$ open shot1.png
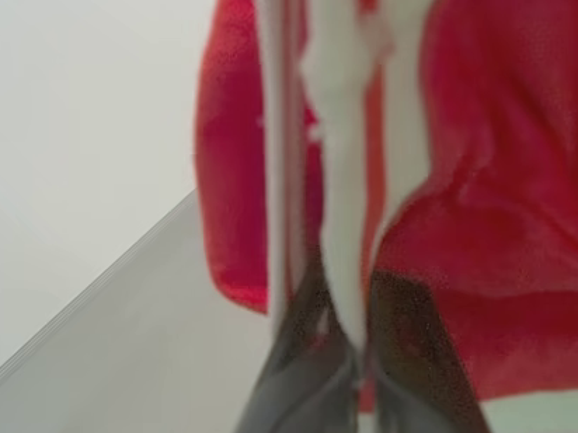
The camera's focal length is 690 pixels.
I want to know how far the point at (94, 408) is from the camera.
roughly 72.3 centimetres
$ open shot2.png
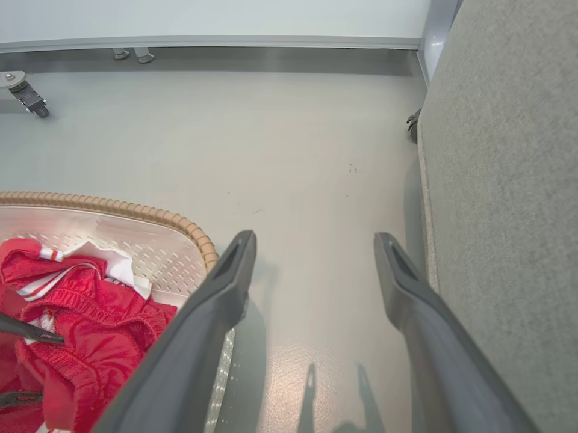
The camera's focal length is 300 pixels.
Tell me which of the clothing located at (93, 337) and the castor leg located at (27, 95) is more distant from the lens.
the castor leg
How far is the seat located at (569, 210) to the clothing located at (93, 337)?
roughly 33.5 centimetres
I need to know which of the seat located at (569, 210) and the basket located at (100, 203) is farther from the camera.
the basket
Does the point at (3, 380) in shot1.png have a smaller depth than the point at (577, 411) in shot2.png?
no
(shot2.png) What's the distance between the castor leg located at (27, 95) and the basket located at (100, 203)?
roughly 47.3 centimetres
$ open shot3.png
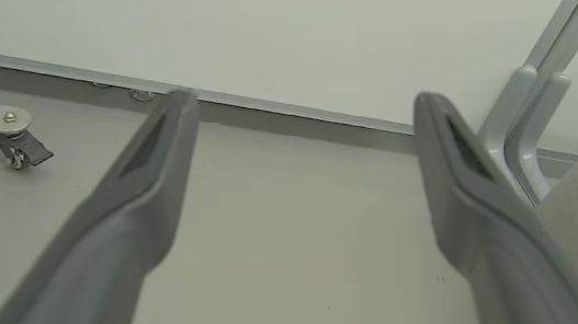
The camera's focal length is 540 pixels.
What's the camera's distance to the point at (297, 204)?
roughly 81.8 centimetres
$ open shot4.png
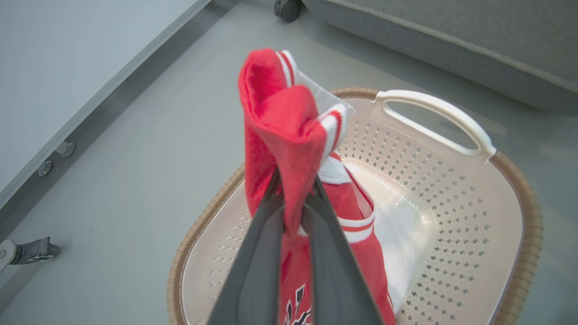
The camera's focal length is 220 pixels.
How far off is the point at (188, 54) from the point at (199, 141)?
roughly 26.9 centimetres
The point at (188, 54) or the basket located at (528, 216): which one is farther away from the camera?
the point at (188, 54)
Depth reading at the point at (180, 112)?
roughly 48.6 centimetres
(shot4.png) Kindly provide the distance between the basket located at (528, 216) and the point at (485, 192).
roughly 4.1 centimetres
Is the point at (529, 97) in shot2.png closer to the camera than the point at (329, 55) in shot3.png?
yes
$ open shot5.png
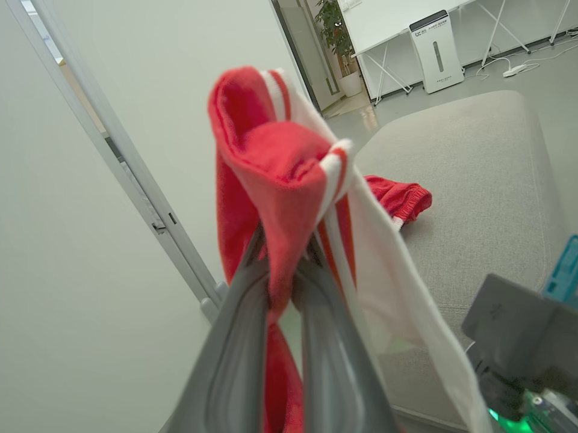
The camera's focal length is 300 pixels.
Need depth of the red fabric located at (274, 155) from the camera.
roughly 6.7 centimetres
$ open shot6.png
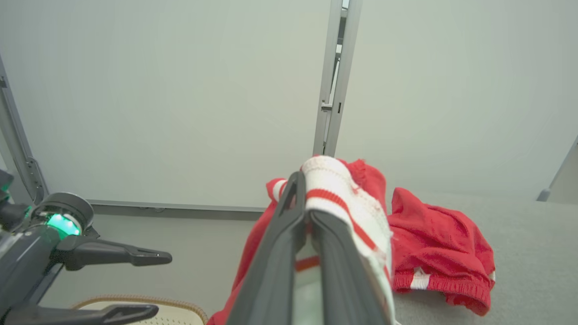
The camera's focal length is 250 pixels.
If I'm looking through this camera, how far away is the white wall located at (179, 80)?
roughly 74.5 centimetres
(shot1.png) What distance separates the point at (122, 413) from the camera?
roughly 70.8 centimetres
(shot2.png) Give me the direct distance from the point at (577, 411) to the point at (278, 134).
roughly 47.0 centimetres
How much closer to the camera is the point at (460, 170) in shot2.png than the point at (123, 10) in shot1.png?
53.4 centimetres
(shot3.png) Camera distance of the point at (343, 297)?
roughly 72.4 centimetres
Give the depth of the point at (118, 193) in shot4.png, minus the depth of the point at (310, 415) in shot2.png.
15.8 centimetres
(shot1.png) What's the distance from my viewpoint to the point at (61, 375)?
roughly 76.7 centimetres
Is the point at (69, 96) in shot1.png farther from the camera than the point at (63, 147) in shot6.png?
no
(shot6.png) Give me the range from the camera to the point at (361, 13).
roughly 66.4 centimetres
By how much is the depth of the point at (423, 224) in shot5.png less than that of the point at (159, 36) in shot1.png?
25.4 centimetres
